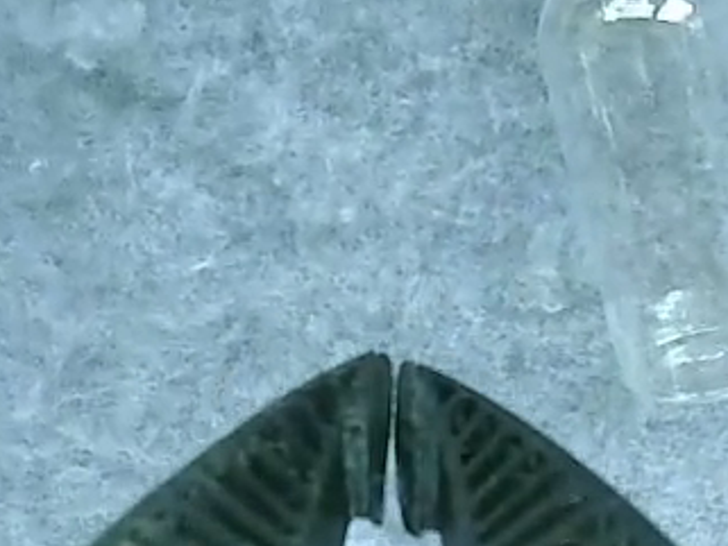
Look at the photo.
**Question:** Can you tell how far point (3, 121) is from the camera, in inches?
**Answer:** Approximately 9.8 inches.

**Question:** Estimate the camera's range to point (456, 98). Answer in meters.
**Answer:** 0.237 meters, roughly.

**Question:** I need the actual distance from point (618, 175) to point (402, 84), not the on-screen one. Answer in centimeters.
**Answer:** Approximately 5.6 centimeters.

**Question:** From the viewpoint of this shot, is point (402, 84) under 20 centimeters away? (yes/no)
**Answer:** no

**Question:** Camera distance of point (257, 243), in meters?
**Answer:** Somewhere near 0.250 meters.

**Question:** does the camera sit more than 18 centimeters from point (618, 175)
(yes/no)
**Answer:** yes

